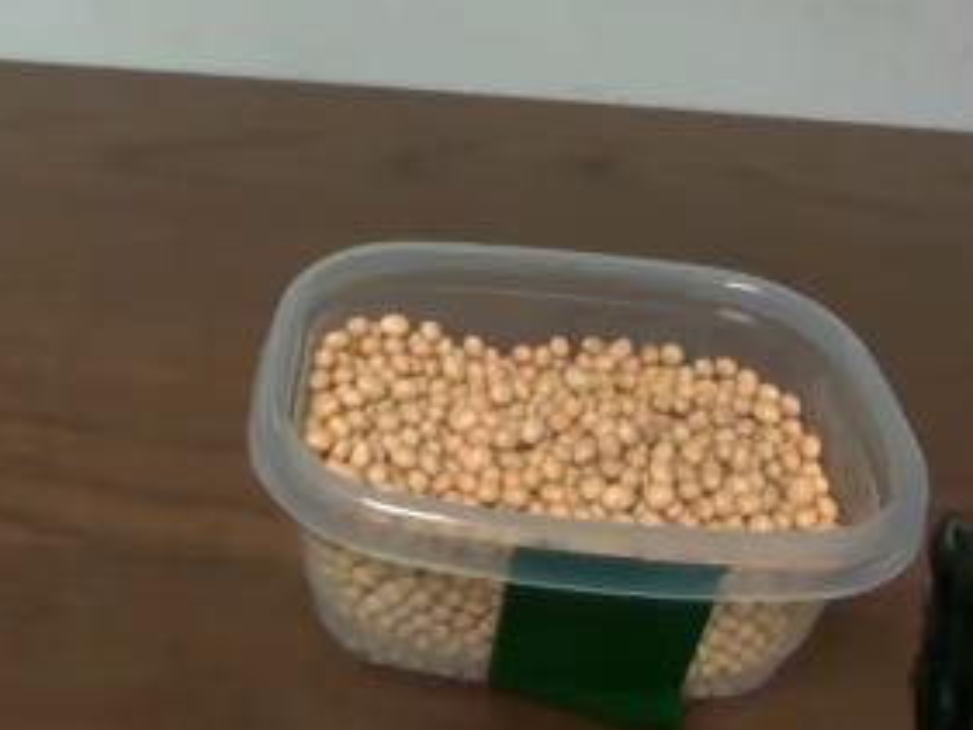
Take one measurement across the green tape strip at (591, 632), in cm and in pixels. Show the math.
Real span ≈ 4.7 cm
Endpoints: (501, 614), (695, 653)
Span in the image = √((695 − 501)² + (653 − 614)²) = 198 px
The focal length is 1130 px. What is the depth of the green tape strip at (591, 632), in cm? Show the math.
Depth = focal length × real span ÷ span in the image = 1130 × 4.7 ÷ 198 = 26.8 cm
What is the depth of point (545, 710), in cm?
28.5
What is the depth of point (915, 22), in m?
0.59
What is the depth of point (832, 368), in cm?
30.4
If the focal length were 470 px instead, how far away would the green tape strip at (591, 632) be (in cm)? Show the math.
Depth = focal length × real span ÷ span in the image = 470 × 4.7 ÷ 198 = 11.2 cm
